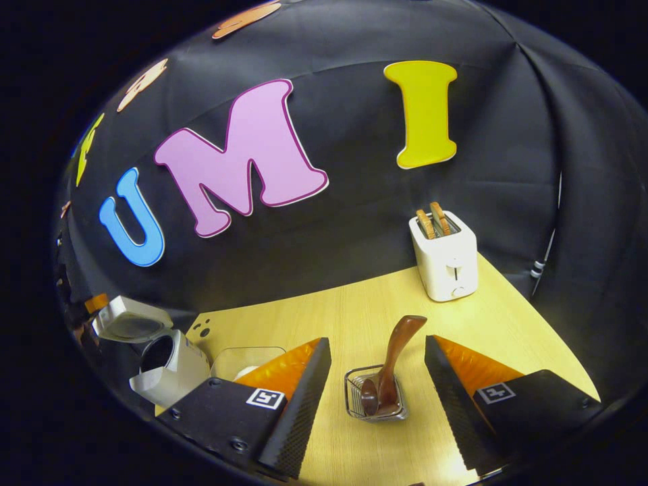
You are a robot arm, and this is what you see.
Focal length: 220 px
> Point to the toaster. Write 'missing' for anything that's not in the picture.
(445, 256)
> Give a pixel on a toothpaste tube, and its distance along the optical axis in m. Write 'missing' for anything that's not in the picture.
missing
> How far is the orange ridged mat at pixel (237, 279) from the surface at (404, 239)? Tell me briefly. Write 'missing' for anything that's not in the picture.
missing
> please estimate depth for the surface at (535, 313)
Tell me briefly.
The surface at (535, 313) sits about 0.242 m away.
